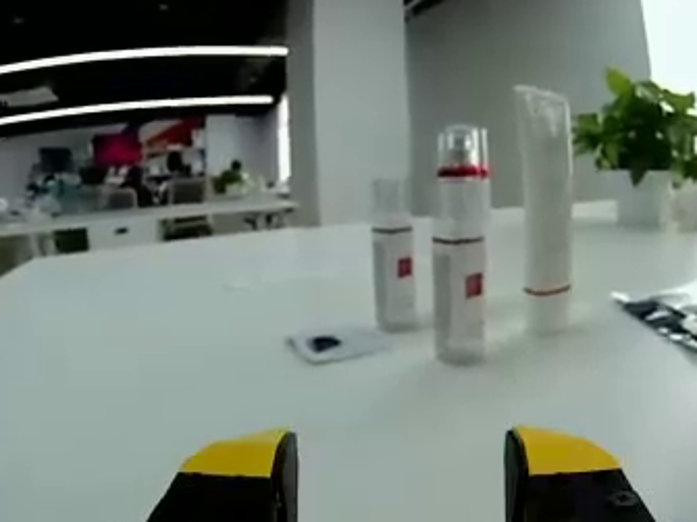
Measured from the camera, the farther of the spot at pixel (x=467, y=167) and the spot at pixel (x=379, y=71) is the spot at pixel (x=379, y=71).
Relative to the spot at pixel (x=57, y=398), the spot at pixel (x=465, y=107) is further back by 307.6 cm.
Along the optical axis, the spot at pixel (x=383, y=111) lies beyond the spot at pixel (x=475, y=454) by 285.1 cm.
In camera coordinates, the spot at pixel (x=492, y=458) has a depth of 18.0 cm.
